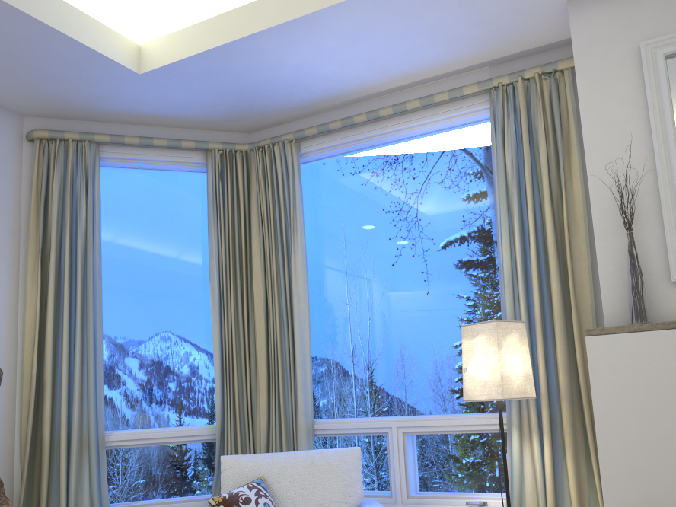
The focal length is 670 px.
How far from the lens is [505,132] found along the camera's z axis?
10.5 ft

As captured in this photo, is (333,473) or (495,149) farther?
(495,149)

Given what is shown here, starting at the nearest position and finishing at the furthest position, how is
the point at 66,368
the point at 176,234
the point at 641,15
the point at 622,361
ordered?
the point at 622,361 < the point at 641,15 < the point at 66,368 < the point at 176,234

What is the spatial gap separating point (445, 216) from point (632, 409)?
1.40m

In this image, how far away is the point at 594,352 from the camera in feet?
8.06

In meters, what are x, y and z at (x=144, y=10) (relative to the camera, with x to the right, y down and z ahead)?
(-0.93, -1.16, 3.29)

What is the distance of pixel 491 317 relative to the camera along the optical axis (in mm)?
3232

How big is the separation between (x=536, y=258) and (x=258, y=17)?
1.61 m

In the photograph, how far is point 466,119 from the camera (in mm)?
3422

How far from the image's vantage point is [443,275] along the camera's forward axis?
338cm

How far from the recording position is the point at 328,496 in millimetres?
2862

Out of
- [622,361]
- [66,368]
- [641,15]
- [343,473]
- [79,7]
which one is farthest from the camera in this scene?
[66,368]

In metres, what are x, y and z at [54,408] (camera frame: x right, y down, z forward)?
(-1.42, 0.77, 3.35)

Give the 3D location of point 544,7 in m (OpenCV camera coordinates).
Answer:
(0.87, -1.03, 2.88)

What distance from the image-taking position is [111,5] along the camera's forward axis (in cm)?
320

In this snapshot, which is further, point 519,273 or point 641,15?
point 519,273

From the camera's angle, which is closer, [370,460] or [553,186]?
[553,186]

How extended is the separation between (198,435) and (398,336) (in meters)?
1.20

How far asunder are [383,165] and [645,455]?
1966 millimetres

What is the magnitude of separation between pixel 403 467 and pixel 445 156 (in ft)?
5.18

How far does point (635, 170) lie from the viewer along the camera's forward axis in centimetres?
259

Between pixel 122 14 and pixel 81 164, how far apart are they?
828 millimetres

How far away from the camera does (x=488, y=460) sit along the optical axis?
307 centimetres
